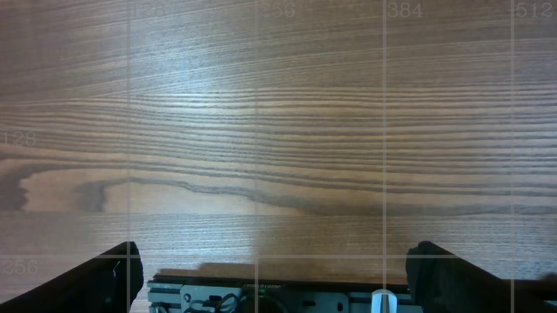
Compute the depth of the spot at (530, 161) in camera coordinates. around 298 mm
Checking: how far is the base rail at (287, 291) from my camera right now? around 322 mm
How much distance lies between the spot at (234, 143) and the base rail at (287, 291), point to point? around 183 mm
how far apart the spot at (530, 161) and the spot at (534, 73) around 92 mm
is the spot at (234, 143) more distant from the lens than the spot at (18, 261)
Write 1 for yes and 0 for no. 0
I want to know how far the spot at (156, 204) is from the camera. around 365 mm
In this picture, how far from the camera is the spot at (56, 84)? around 368 mm
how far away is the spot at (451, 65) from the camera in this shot around 300 mm
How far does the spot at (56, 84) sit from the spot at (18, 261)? around 262 mm
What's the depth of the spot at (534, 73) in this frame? around 290 mm
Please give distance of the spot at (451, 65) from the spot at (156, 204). around 384 mm
